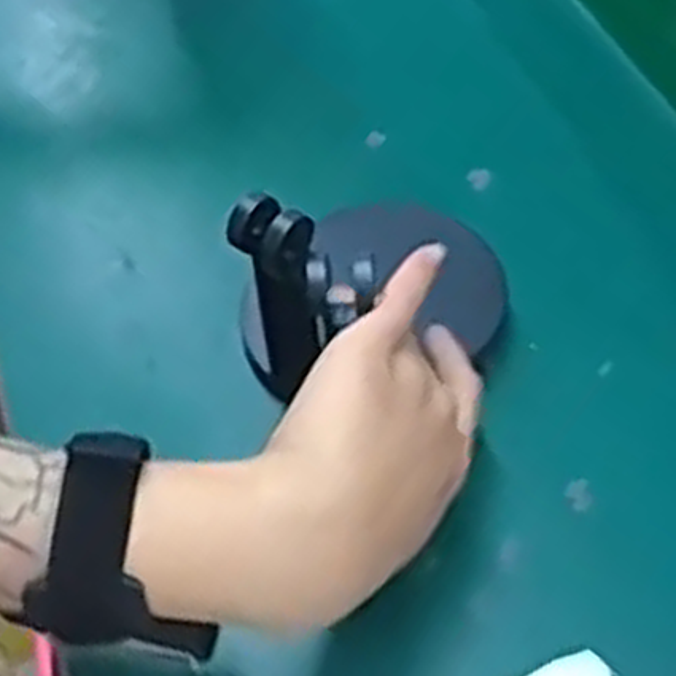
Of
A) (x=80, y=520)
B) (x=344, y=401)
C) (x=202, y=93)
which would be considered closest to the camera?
(x=80, y=520)

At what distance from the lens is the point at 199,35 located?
0.698 metres

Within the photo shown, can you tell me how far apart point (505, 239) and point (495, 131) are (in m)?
0.071

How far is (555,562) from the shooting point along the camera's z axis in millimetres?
476

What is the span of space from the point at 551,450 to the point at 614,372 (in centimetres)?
4.6

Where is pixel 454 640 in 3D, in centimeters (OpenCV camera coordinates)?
(4.1, 10.7, 46.5)

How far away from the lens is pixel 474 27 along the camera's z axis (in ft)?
2.224

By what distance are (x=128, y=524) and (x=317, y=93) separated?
0.348m

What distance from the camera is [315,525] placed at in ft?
1.266

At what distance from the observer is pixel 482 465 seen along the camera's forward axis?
50.6cm

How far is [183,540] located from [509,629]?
0.149 meters

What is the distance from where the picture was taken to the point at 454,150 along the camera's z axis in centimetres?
61.9

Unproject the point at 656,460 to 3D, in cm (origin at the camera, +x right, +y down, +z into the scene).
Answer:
(12.2, 4.6, 49.3)

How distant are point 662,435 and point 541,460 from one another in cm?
4.8

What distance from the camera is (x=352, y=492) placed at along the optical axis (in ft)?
1.285

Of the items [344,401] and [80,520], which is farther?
[344,401]

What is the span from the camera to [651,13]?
77.1 centimetres

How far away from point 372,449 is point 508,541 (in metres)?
0.110

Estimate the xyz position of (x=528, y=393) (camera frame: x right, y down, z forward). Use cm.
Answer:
(7.8, 2.2, 52.1)

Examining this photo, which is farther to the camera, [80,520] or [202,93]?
[202,93]

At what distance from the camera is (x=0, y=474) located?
14.33 inches

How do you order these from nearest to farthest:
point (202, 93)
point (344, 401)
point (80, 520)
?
point (80, 520) → point (344, 401) → point (202, 93)
